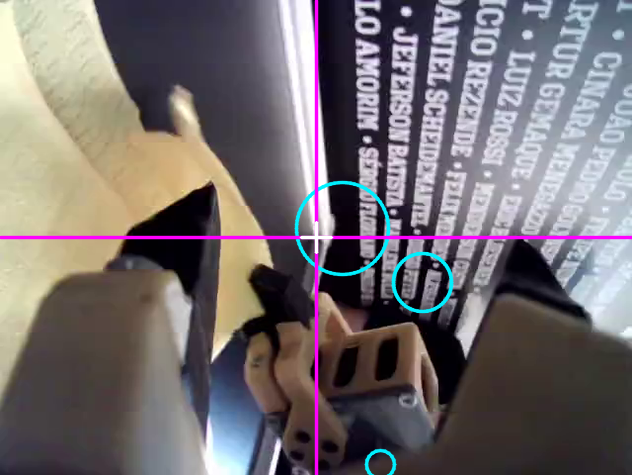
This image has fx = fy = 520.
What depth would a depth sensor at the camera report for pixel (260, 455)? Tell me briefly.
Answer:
In this image, the depth of pixel (260, 455) is roughly 66.8 centimeters.
